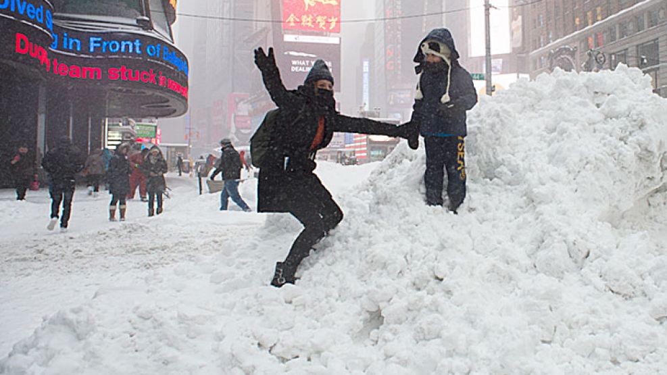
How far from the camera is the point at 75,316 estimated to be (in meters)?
3.23

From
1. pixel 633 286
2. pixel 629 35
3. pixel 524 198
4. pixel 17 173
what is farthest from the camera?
pixel 629 35

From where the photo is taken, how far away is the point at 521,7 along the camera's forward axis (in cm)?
6500

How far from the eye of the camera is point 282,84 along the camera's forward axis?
3580mm

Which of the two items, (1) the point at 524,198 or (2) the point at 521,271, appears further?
(1) the point at 524,198

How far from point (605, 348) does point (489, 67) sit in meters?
20.6

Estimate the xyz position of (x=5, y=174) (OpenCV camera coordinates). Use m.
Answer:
(-13.46, -0.53, 17.91)

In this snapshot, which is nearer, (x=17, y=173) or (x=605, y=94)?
(x=605, y=94)

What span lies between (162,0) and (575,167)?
2759 centimetres

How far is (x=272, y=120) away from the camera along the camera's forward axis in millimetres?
3773

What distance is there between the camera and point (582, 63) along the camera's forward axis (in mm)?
52656

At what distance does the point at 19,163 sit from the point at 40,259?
10.2 m

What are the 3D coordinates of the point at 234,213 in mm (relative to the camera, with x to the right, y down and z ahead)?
(-2474, 661, 10930)

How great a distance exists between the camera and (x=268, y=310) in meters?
3.30

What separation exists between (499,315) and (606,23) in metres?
57.9

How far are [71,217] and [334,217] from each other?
9988 mm

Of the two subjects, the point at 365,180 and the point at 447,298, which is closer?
the point at 447,298

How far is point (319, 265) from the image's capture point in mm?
3857

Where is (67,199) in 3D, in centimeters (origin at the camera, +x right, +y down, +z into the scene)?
(-553, 25, 908)

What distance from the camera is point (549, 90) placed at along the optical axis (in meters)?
5.16

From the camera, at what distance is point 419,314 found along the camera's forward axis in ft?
9.47

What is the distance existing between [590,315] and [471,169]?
6.39 feet

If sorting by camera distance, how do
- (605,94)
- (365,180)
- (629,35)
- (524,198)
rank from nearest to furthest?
(524,198)
(605,94)
(365,180)
(629,35)
